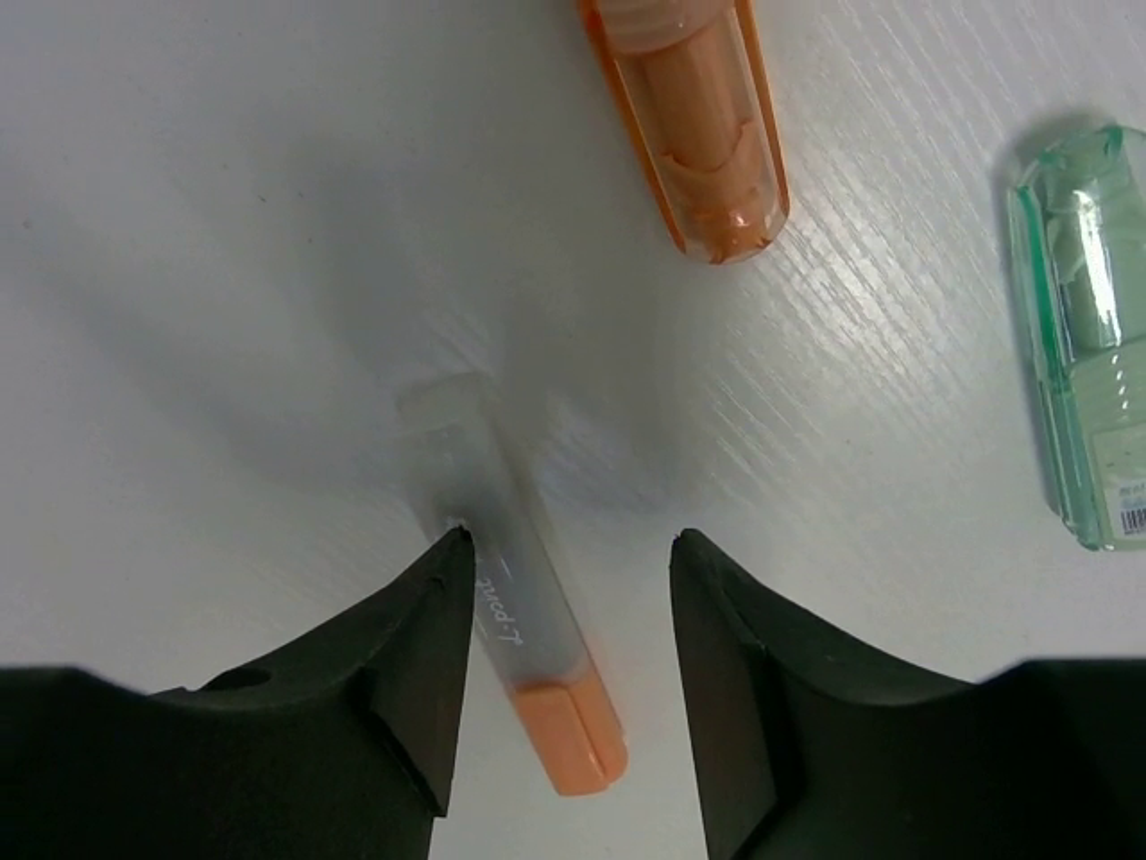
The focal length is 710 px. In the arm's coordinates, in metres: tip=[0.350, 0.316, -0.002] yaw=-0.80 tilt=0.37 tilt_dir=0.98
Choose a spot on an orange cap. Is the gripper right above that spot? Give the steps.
Orange cap: at (570, 733)
Where the gripper would land: (577, 506)
Error right in the image ≈ -0.002 m
Error up in the image ≈ -0.061 m
Image right, in the arm's axes = (cos(yaw), sin(yaw)) = (cos(-0.80), sin(-0.80)) = (0.697, -0.717)
Image up, in the arm's axes = (-sin(yaw), cos(yaw)) = (0.717, 0.697)
Move = error right * image right + error up * image up = -0.002 * (0.697, -0.717) + (-0.061) * (0.717, 0.697) = (-0.045, -0.041) m
New position = tip + move = (0.350, 0.316) + (-0.045, -0.041) = (0.305, 0.275) m
Length of the move = sqrt((-0.045)^2 + (-0.041)^2) = 0.061 m
Lined up (within 0.02 m)? 0.061 >= 0.02, so no
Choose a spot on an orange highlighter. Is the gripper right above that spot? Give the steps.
Orange highlighter: at (690, 126)
Where the gripper would land: (577, 506)
Error right in the image ≈ 0.019 m
Error up in the image ≈ 0.080 m
Image right, in the arm's axes = (cos(yaw), sin(yaw)) = (cos(-0.80), sin(-0.80)) = (0.697, -0.717)
Image up, in the arm's axes = (-sin(yaw), cos(yaw)) = (0.717, 0.697)
Move = error right * image right + error up * image up = 0.019 * (0.697, -0.717) + 0.080 * (0.717, 0.697) = (0.071, 0.042) m
New position = tip + move = (0.350, 0.316) + (0.071, 0.042) = (0.421, 0.358) m
Length of the move = sqrt(0.071^2 + 0.042^2) = 0.082 m
Lined up (within 0.02 m)? 0.082 >= 0.02, so no
